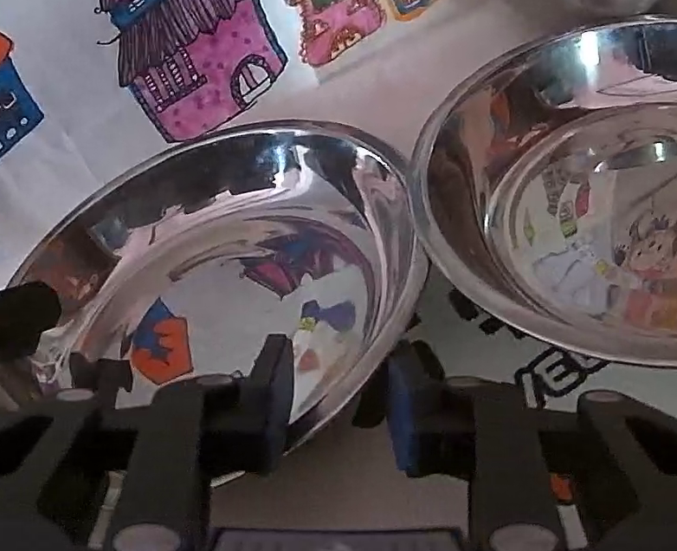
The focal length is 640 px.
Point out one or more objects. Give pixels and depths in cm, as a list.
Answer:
- plate (242, 257): 20.4 cm

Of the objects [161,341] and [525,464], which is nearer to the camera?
[525,464]

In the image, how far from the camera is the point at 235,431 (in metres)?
0.092

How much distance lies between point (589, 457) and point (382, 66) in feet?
0.849

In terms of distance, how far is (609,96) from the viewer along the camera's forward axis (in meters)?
0.210

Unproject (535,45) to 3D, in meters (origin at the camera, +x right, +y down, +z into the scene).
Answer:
(0.073, -0.083, 0.217)

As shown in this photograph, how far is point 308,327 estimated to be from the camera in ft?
0.589

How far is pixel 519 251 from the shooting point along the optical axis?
18.1 centimetres

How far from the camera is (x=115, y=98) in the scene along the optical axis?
282mm

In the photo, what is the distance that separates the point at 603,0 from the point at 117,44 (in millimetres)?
215

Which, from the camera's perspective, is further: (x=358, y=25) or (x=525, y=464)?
(x=358, y=25)

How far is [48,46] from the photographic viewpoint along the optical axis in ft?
0.836

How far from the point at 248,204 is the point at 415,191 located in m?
0.062

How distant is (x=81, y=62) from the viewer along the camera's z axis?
0.266 meters

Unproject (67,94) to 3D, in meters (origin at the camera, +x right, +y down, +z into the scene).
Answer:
(-0.127, -0.081, 0.271)

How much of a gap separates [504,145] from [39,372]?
167 millimetres

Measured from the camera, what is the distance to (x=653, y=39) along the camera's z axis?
0.206m

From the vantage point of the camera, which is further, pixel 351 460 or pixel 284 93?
pixel 284 93
